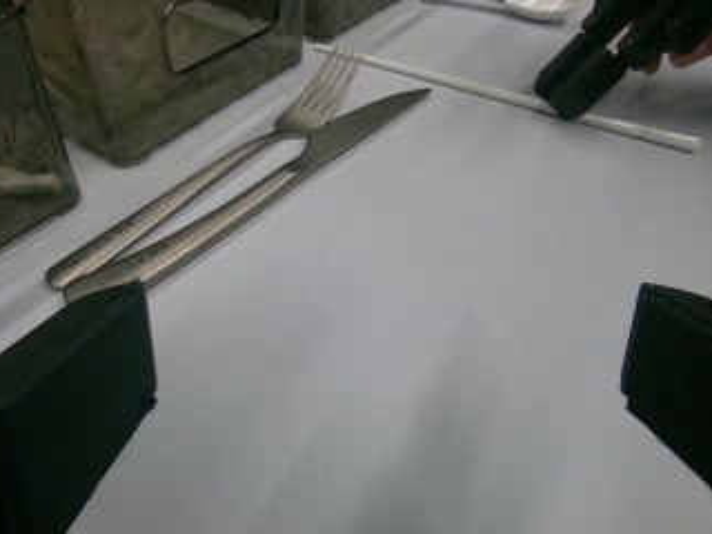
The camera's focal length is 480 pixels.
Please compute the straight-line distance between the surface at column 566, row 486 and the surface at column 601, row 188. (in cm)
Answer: 16.9cm
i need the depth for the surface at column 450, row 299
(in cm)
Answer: 19.4cm
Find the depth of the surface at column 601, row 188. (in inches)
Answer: 10.2in
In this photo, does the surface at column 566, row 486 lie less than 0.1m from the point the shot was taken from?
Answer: no
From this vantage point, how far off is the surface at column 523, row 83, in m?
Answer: 0.329m
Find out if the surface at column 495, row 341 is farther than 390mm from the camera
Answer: no
